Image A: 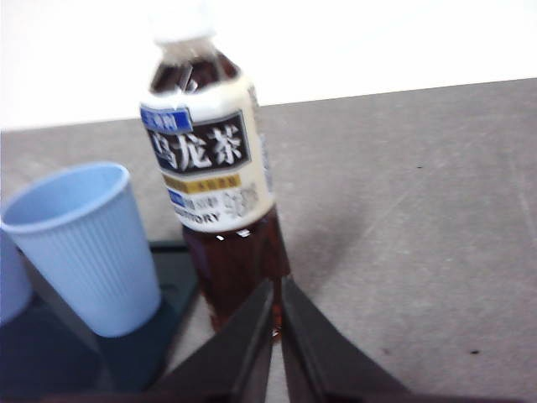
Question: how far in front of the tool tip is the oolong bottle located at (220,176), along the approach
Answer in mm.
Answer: 79 mm.

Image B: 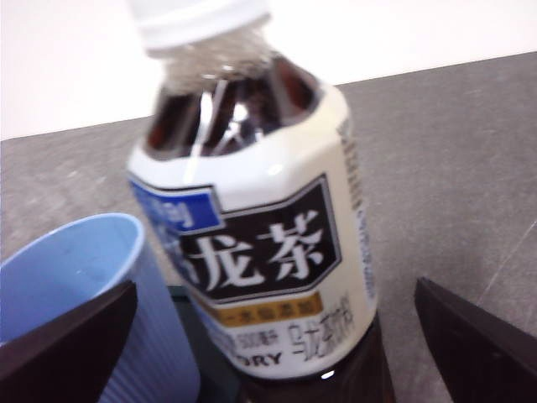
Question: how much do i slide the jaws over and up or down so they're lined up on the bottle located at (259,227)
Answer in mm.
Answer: 5 mm to the left and 35 mm up.

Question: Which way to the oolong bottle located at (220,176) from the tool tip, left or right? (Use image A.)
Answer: Left.

